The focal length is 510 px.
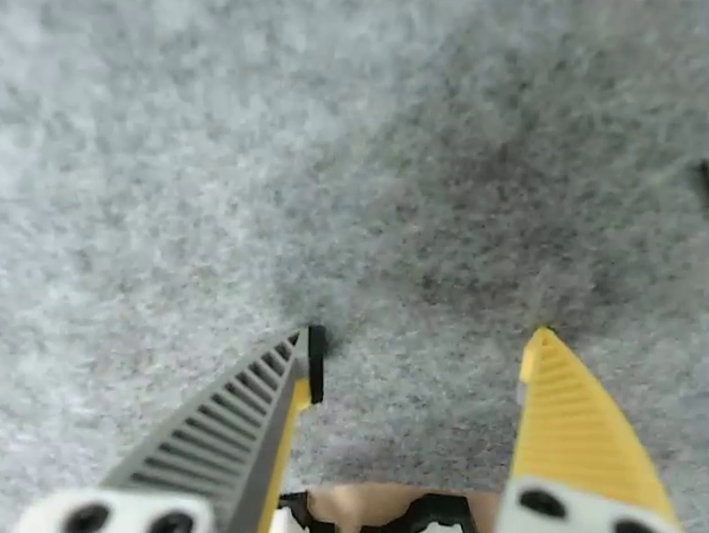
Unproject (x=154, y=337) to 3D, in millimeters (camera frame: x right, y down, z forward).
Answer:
(-43, 15, 110)

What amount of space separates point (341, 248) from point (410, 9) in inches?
1.69

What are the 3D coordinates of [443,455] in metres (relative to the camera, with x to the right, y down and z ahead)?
(0.024, 0.051, 0.142)

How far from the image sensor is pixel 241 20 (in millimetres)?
74

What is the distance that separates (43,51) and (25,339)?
0.208 ft

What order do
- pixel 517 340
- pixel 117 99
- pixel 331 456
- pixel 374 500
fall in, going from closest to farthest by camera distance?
pixel 117 99
pixel 517 340
pixel 331 456
pixel 374 500

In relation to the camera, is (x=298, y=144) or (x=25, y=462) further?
(x=25, y=462)

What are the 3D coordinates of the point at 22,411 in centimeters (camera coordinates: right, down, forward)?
(-8.0, 3.5, 12.2)

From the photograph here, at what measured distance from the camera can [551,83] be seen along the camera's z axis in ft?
0.264

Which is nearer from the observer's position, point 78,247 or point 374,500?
point 78,247

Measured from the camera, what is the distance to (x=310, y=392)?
0.364 feet

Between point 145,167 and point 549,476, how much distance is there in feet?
0.272

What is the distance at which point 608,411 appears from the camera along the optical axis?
0.093 meters

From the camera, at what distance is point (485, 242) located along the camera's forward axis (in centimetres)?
9.9

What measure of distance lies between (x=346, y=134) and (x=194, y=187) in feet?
0.093

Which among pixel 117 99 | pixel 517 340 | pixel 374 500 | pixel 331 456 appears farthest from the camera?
pixel 374 500

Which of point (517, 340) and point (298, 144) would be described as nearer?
point (298, 144)

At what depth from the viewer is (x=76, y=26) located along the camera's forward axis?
2.89 inches

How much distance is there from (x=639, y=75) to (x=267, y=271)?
0.071 metres

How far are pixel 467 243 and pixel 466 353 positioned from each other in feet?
0.101

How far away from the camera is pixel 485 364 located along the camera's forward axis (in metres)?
0.120

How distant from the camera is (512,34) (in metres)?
0.076

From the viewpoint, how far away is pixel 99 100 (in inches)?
3.14
